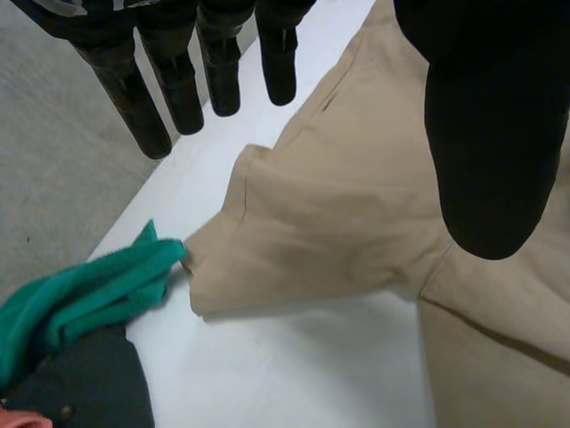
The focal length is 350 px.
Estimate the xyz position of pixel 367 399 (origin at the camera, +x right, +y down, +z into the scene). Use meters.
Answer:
(0.050, 0.111, 0.212)

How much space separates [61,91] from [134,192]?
217 mm

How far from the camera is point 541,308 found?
0.562 feet

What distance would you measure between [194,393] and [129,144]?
54.9 centimetres

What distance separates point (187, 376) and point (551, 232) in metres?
0.30

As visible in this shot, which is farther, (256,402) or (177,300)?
(177,300)

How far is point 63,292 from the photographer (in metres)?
0.38

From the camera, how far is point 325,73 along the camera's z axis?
498 mm

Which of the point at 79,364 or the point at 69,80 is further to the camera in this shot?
the point at 69,80

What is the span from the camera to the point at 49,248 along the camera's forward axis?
2.057 ft

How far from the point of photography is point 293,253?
30.5 centimetres

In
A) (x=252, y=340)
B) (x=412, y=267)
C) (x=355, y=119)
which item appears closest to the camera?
(x=412, y=267)

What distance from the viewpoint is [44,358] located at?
0.41m

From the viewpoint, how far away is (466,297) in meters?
0.20

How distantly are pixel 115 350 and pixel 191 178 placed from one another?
288mm

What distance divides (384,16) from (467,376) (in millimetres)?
424

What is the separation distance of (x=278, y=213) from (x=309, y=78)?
0.27 m

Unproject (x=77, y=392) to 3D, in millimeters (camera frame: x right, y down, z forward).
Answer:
(-213, 180, 354)

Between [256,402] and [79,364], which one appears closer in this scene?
[256,402]

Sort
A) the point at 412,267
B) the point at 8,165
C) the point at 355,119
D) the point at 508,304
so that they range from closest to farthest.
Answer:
the point at 508,304 < the point at 412,267 < the point at 355,119 < the point at 8,165

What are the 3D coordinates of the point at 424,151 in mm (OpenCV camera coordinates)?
(117, -56, 294)

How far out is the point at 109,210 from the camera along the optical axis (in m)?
0.69

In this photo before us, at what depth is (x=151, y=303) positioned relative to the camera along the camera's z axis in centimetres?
39.4
